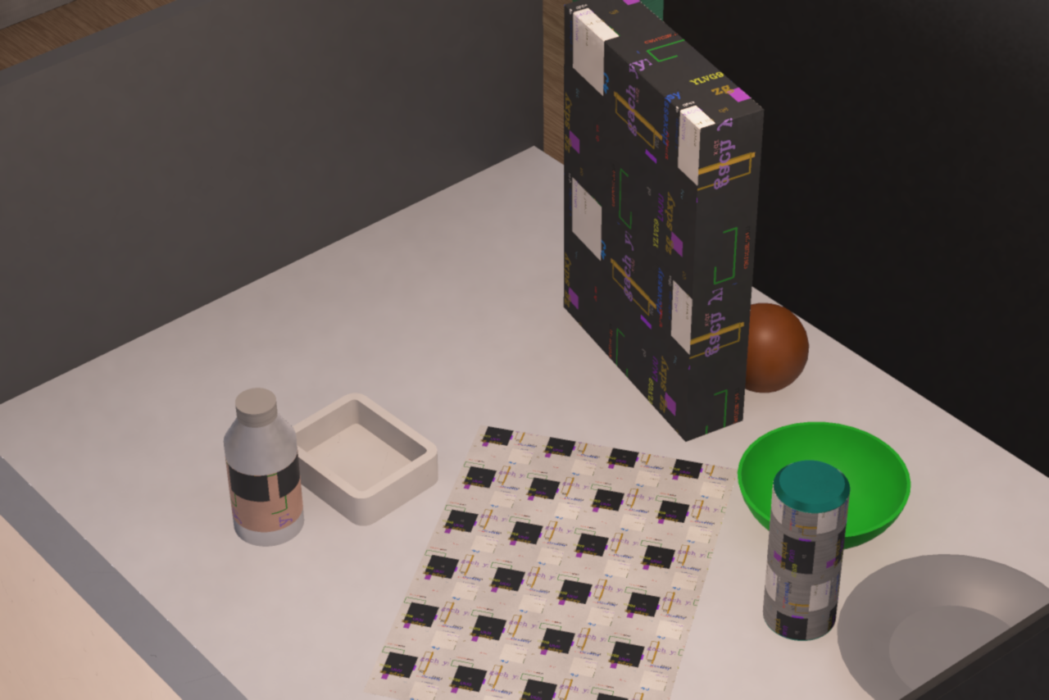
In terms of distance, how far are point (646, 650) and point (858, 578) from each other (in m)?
0.18

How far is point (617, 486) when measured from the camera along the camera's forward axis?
1.75 m

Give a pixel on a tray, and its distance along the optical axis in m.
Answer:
(363, 459), 1.774 m

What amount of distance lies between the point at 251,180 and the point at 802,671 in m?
0.64

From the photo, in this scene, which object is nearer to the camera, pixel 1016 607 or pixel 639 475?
pixel 1016 607

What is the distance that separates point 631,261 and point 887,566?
0.32 meters

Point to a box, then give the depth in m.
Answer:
(660, 211), 1.702 m

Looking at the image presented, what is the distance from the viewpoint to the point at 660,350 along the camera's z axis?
177.9cm

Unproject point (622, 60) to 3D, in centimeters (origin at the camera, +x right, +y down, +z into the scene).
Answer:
(7.3, -21.6, 168.0)

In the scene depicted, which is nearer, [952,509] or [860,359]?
[952,509]

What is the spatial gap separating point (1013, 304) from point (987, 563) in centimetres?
38.4

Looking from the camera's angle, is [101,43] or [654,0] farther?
[654,0]

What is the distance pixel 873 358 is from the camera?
7.075ft

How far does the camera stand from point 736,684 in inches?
62.59

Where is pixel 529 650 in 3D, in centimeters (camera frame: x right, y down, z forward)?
(0.3, 21.5, 161.6)

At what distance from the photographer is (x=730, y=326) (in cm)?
173.8

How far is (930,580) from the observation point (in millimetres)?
1650

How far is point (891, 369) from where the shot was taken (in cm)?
214.2

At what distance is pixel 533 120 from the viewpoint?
210.3 cm
